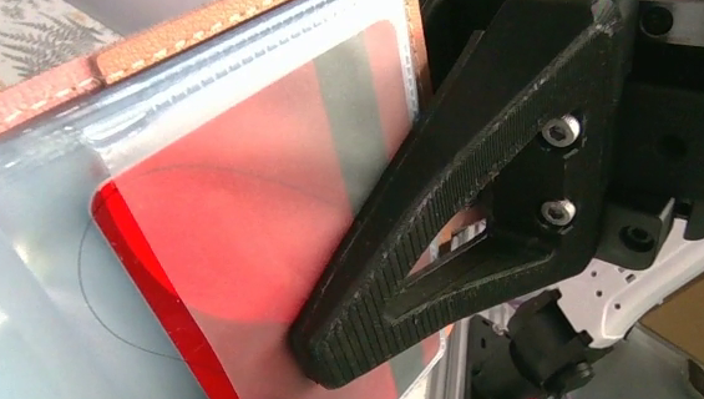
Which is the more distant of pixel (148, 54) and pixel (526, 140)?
pixel (526, 140)

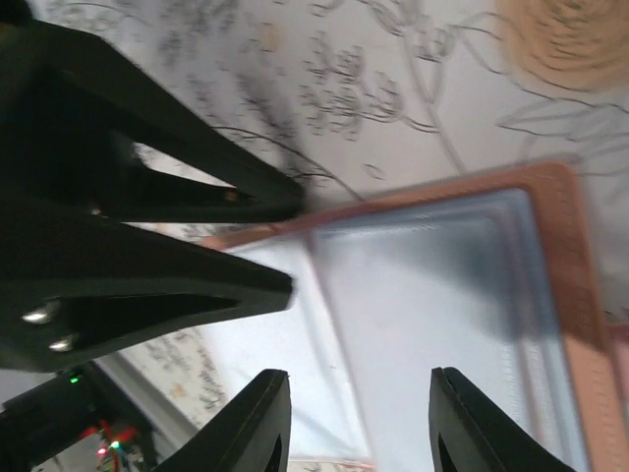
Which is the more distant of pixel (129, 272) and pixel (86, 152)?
pixel (86, 152)

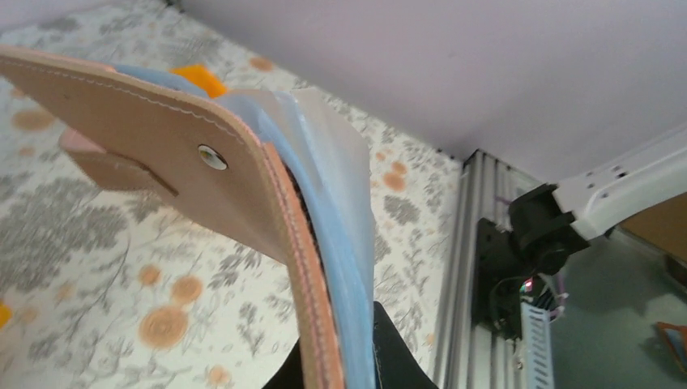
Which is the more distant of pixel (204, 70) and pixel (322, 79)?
pixel (322, 79)

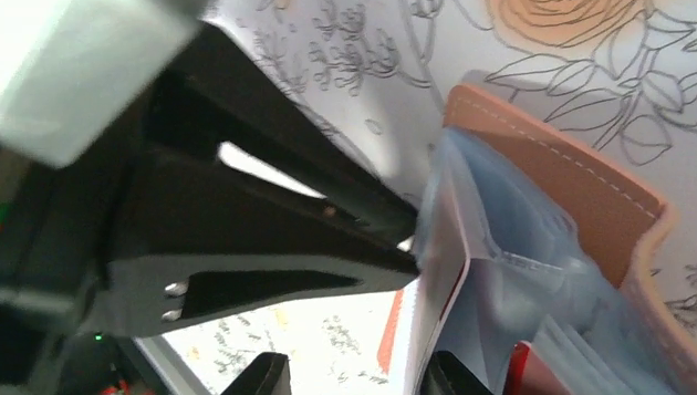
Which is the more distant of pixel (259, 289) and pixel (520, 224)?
pixel (259, 289)

